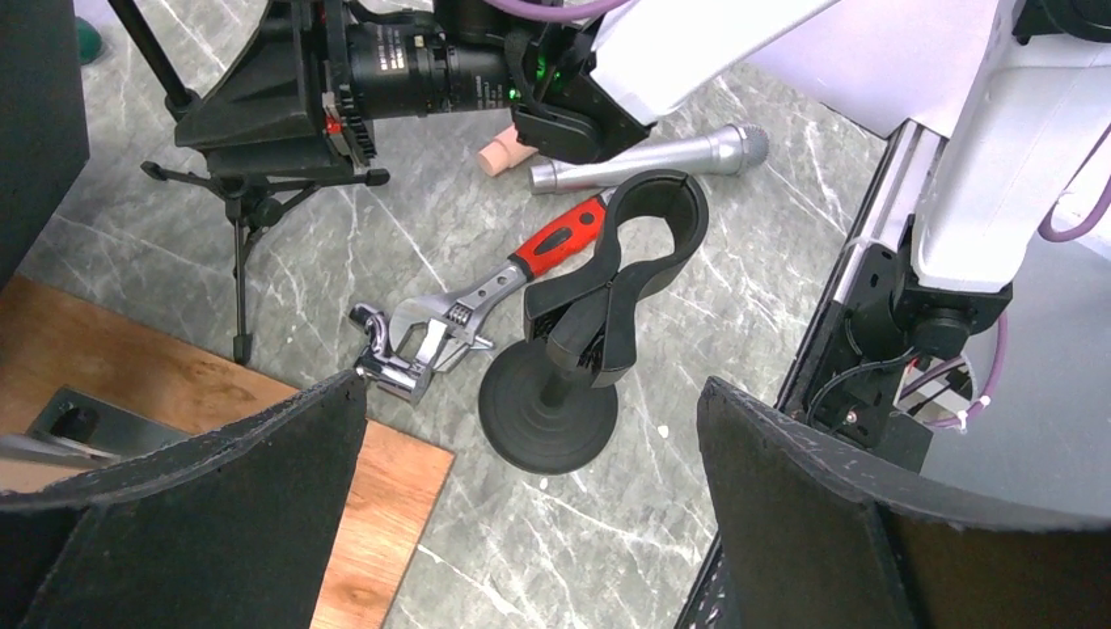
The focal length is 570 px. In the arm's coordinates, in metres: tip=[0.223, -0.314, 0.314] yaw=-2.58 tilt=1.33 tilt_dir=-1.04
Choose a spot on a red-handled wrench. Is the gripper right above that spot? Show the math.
Red-handled wrench: pixel (460, 308)
Spot straight below the gripper: (484, 512)
Gap right in the image ≈ -0.031 m
Gap up in the image ≈ 0.154 m
Image right, in the arm's axes = (cos(yaw), sin(yaw)) = (cos(-2.58), sin(-2.58)) = (-0.846, -0.533)
Image up, in the arm's axes = (-sin(yaw), cos(yaw)) = (0.533, -0.846)
Move = gap right × image right + gap up × image up = -0.031 × (-0.846, -0.533) + 0.154 × (0.533, -0.846) = (0.108, -0.114) m
New position = tip + move = (0.223, -0.314) + (0.108, -0.114) = (0.331, -0.428) m
Distance to move = √(0.108² + (-0.114)²) = 0.157 m
Lined up (within 0.02 m)? 0.157 ≥ 0.02, so no
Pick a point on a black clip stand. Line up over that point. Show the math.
Black clip stand: pixel (549, 392)
Spot straight below the gripper: (484, 512)
Gap right in the image ≈ 0.042 m
Gap up in the image ≈ 0.086 m
Image right, in the arm's axes = (cos(yaw), sin(yaw)) = (cos(-2.58), sin(-2.58)) = (-0.846, -0.533)
Image up, in the arm's axes = (-sin(yaw), cos(yaw)) = (0.533, -0.846)
Move = gap right × image right + gap up × image up = 0.042 × (-0.846, -0.533) + 0.086 × (0.533, -0.846) = (0.010, -0.095) m
New position = tip + move = (0.223, -0.314) + (0.010, -0.095) = (0.233, -0.409) m
Distance to move = √(0.010² + (-0.095)²) = 0.096 m
Lined up before the move (within 0.02 m)? 0.096 ≥ 0.02, so no
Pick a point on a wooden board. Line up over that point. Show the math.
Wooden board: pixel (71, 343)
Spot straight below the gripper: (484, 512)
Gap right in the image ≈ -0.306 m
Gap up in the image ≈ 0.104 m
Image right, in the arm's axes = (cos(yaw), sin(yaw)) = (cos(-2.58), sin(-2.58)) = (-0.846, -0.533)
Image up, in the arm's axes = (-sin(yaw), cos(yaw)) = (0.533, -0.846)
Move = gap right × image right + gap up × image up = -0.306 × (-0.846, -0.533) + 0.104 × (0.533, -0.846) = (0.314, 0.075) m
New position = tip + move = (0.223, -0.314) + (0.314, 0.075) = (0.537, -0.239) m
Distance to move = √(0.314² + 0.075²) = 0.323 m
Lined up before the move (within 0.02 m)? 0.323 ≥ 0.02, so no
